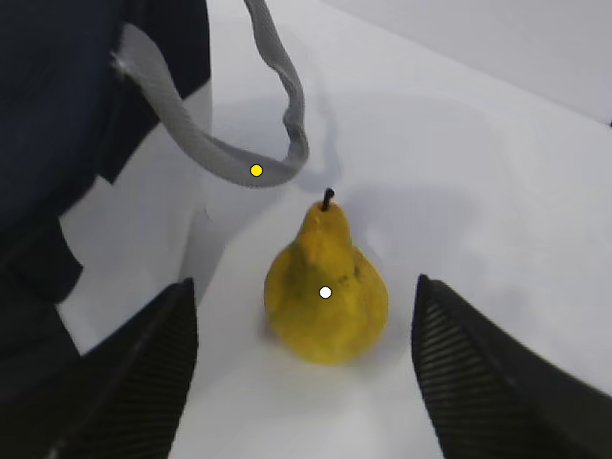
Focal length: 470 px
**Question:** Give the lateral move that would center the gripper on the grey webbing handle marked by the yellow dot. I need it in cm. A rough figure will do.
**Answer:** That's 2 centimeters left.

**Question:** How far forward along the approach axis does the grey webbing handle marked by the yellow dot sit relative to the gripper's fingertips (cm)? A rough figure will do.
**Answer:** That'd be 9 centimeters.

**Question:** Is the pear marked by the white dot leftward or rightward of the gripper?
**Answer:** Right for the pear marked by the white dot.

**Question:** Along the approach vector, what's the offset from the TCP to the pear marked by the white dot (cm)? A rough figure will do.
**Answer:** 10 centimeters or so.

